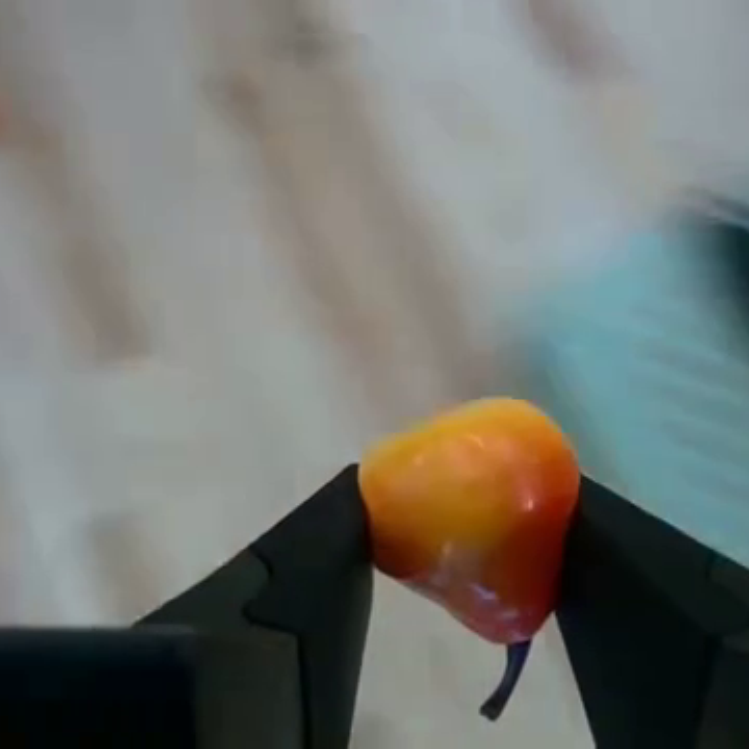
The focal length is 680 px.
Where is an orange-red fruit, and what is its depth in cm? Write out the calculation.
Location: (471, 510)
Edge pixels: (419, 593), (579, 477)
Size in the image = √((579 − 419)² + (593 − 477)²) = 198 px
Physical size ≈ 2.6 cm
Depth = focal length × physical size / size in the image = 680 × 2.6 / 198 = 8.9 cm
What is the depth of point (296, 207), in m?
0.384
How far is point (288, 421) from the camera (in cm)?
37.4
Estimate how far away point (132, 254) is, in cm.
39.7
